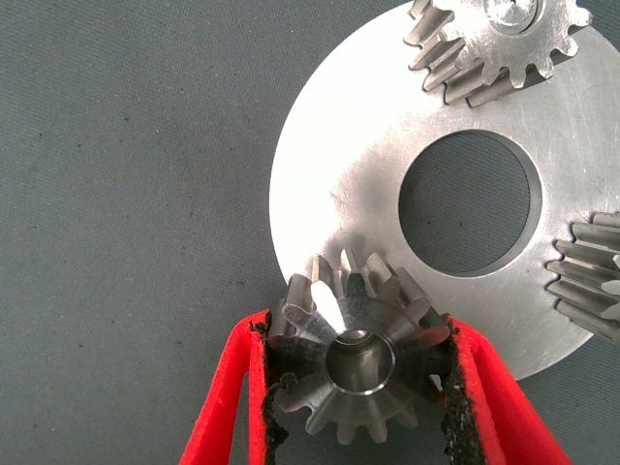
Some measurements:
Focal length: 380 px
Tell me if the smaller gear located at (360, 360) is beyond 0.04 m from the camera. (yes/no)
yes
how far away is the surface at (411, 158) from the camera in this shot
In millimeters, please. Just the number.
133
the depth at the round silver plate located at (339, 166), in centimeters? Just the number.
13.2
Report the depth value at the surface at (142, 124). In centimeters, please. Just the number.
13.1
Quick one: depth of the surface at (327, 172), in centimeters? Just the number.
13.2
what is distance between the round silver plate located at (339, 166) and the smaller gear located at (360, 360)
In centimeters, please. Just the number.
7.0
